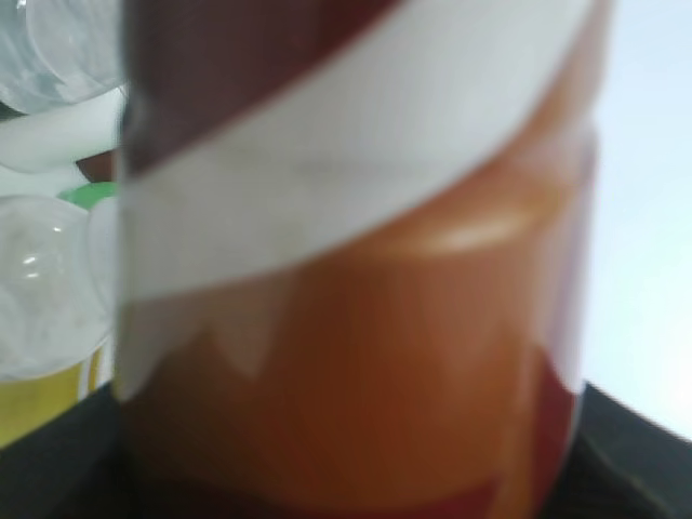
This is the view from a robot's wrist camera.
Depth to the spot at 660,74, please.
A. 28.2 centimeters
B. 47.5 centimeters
B
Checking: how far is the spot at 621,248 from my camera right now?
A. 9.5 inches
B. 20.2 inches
B
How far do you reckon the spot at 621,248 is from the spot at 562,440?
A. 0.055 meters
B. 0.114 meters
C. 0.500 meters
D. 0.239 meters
C
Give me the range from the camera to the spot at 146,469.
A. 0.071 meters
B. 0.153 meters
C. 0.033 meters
A
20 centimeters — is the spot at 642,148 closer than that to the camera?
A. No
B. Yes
A
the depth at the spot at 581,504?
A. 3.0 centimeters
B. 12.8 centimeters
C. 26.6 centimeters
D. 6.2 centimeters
D
